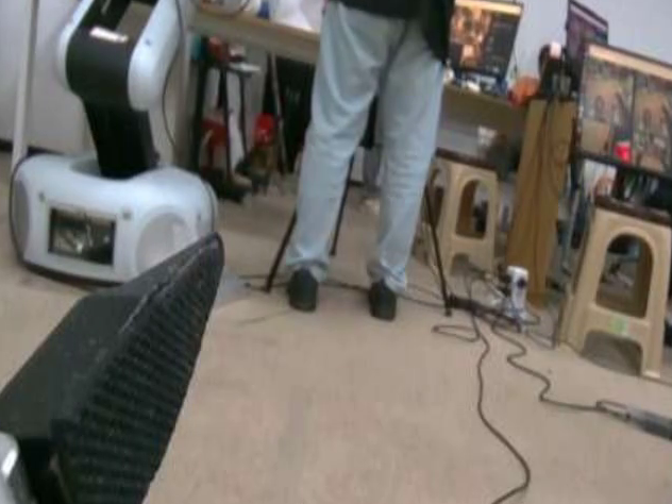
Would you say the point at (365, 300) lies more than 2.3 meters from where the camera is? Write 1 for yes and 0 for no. 0
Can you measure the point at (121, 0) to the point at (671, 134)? 1.88 meters
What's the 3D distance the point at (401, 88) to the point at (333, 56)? 0.22 meters
